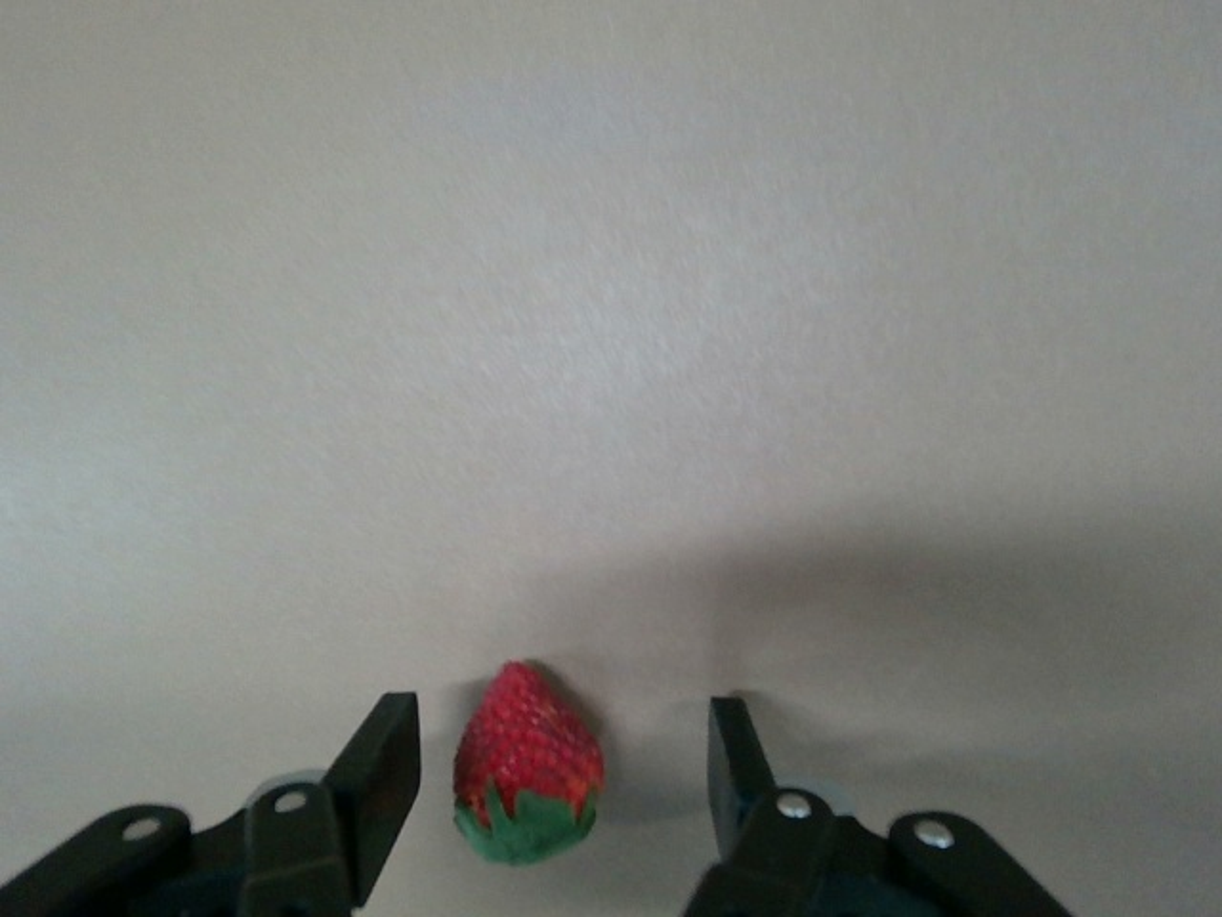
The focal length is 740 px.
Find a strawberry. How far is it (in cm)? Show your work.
Pixel: (527, 763)
Opposite edges: (459, 827), (580, 719)
Size in the image = √((580 − 459)² + (827 − 719)²) = 162 px
Physical size ≈ 3.0 cm
Distance = focal length × physical size / size in the image = 740 × 3.0 / 162 = 13.7 cm
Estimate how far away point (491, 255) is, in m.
0.169
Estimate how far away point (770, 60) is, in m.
0.155
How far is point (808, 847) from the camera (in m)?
0.103
